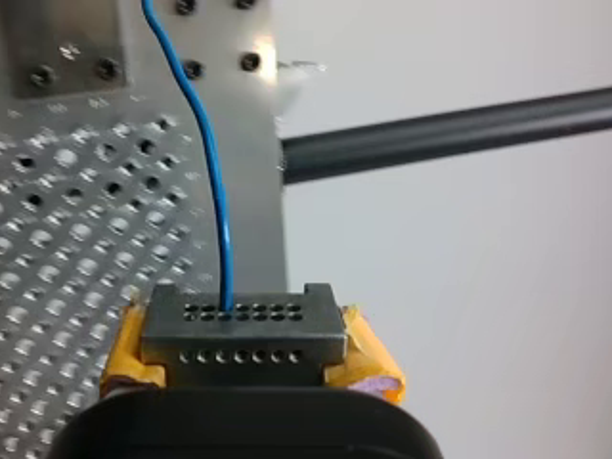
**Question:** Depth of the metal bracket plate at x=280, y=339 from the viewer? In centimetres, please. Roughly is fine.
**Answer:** 11 cm.

